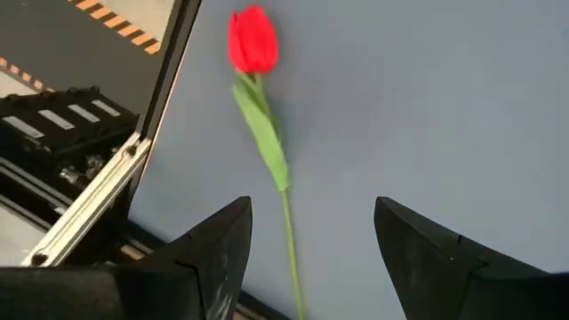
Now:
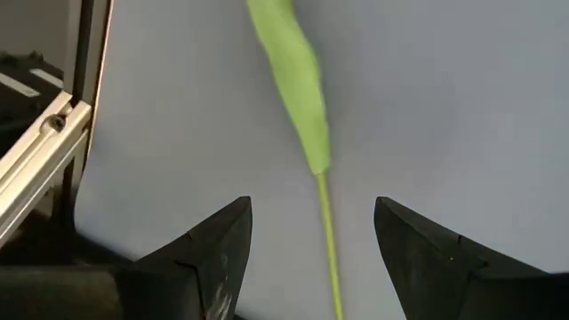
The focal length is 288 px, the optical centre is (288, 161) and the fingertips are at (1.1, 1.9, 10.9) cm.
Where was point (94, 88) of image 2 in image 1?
[155, 130]
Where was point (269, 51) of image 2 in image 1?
[248, 118]
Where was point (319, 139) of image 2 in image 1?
[282, 169]
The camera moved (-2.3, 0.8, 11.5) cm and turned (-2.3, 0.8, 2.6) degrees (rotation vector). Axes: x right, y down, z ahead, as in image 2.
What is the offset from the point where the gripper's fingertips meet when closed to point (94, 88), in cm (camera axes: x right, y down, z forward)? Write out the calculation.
In image 1: (155, 130)
Lens distortion: small
Corrected for the turn = (155, 130) rotated by (2.3, -0.8, -2.6) degrees = (148, 124)
Shift in x = 148 - 94 = 54 px
Pixels from centre = 148 - 288 = -140 px
Depth = (focal length × move right - pixels from centre × move ahead) / shift = (288 × (-2.3) - (-140) × 11.5) / 54 = (-662.4 - (-1610)) / 54 = 947.6 / 54 = 17.5 cm
Right of the camera = (x - centre x) × depth / focal length = (94 - 288) × 17.5 / 288 = -11.8 cm
Down from the camera = (y - centre y) × depth / focal length = (88 - 161) × 17.5 / 288 = -4.4 cm
Offset = (right, down, depth) - fingertips = (-11.8, -4.4, 17.5) - (1.1, 1.9, 10.9) = (-12.9, -6.3, 6.6) cm
Would closing now pinch that exact spot? no
